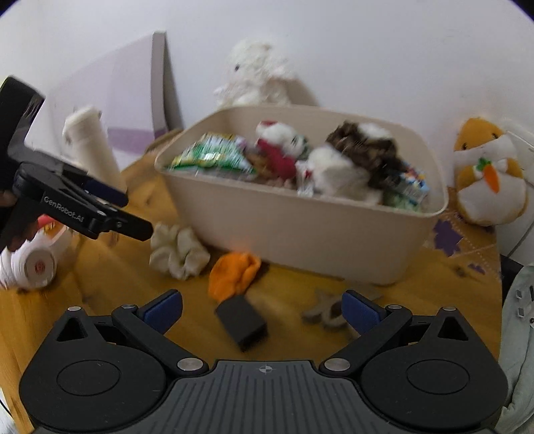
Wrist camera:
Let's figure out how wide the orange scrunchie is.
45 millimetres

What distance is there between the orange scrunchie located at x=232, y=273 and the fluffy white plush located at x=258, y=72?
343 millimetres

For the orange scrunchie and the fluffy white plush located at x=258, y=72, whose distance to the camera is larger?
the fluffy white plush

